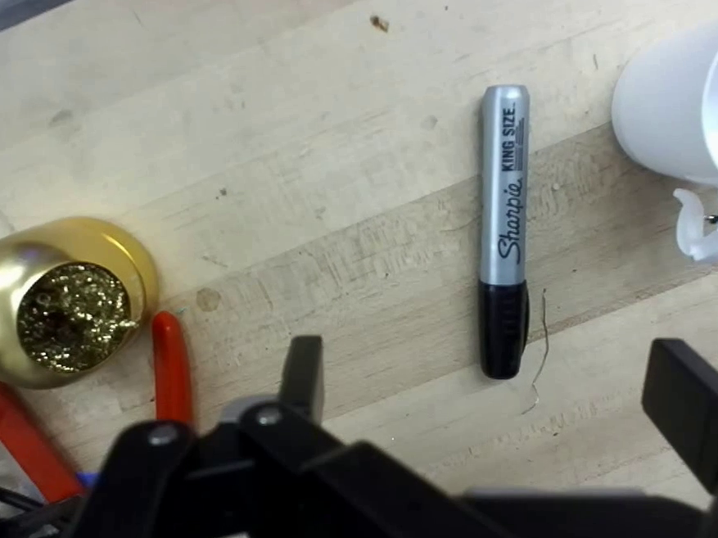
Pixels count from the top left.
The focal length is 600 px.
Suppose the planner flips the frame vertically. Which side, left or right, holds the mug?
Right

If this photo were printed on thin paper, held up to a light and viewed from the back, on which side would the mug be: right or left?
Left

